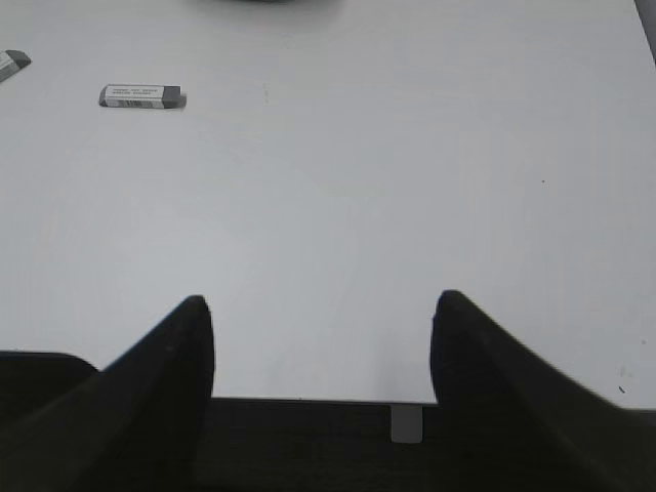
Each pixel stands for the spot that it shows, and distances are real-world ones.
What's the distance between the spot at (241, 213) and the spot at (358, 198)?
8.4 cm
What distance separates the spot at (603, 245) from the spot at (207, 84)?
31.7 cm
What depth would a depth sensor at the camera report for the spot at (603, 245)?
34.6 cm
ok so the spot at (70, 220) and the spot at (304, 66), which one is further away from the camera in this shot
The spot at (304, 66)
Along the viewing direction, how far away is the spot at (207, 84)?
40.5 cm
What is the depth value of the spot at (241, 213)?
35.5 cm
